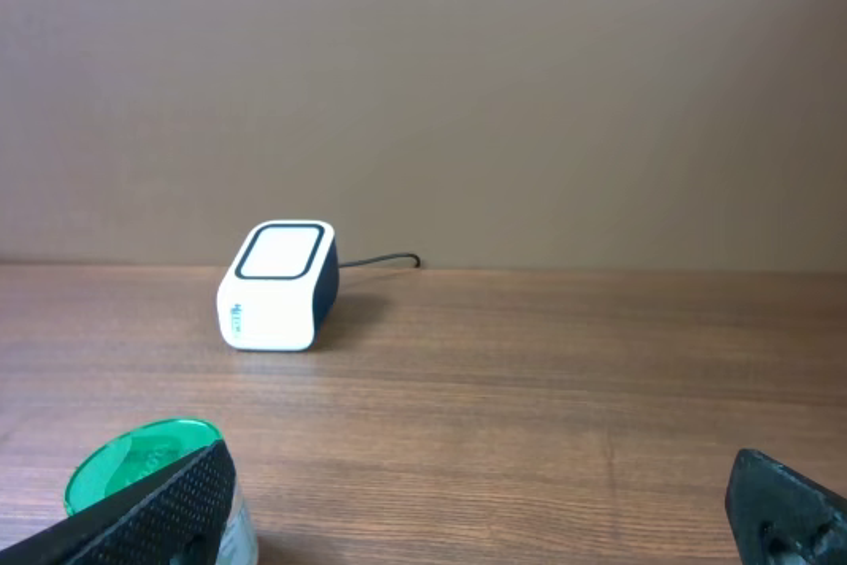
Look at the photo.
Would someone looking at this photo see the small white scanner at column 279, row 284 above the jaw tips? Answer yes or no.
Yes.
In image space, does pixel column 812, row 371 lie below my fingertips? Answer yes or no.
No.
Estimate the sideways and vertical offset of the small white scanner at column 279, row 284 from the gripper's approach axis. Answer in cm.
Go 18.5 cm to the left and 12.3 cm down.
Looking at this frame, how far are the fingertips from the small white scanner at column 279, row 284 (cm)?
Distance is 41.5 cm.
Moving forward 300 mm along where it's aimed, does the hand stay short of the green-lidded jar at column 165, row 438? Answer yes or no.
No.
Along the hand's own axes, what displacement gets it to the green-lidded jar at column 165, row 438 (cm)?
The hand-frame displacement from the fingertips to the green-lidded jar at column 165, row 438 is 15.6 cm to the left, 10.3 cm down and 12.5 cm forward.
